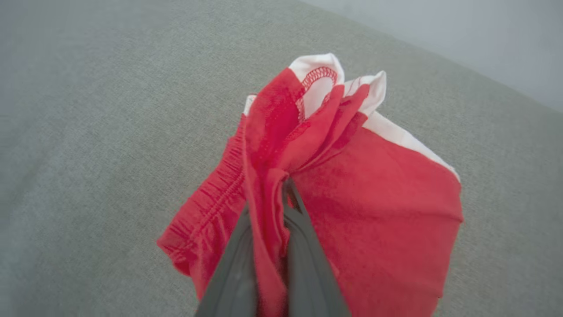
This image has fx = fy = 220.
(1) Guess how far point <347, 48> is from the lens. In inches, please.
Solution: 9.9 in, roughly.
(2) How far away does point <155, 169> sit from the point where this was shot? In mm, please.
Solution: 189 mm, roughly.
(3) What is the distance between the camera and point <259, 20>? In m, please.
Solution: The depth is 0.267 m.
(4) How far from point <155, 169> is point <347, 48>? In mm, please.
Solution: It comes to 246 mm.
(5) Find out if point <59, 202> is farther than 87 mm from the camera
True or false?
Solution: true
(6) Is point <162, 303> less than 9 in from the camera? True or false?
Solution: true
